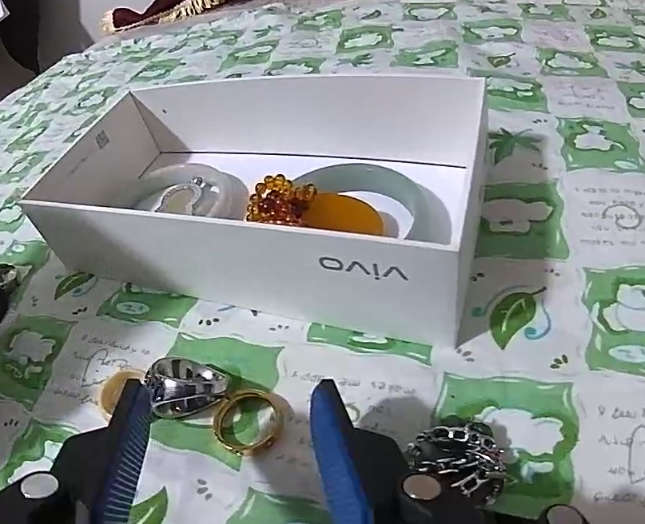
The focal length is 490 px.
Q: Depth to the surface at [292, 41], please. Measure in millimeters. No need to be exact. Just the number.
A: 355
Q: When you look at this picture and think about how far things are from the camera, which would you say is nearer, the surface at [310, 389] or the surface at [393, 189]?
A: surface at [310, 389]
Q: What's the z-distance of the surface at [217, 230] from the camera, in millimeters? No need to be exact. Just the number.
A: 150
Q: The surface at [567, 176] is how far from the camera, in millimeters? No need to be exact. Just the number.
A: 191
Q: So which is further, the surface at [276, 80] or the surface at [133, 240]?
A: surface at [276, 80]
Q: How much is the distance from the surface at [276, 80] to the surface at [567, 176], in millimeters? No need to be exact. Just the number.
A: 135
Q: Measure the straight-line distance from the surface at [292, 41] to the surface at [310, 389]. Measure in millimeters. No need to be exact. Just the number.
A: 294
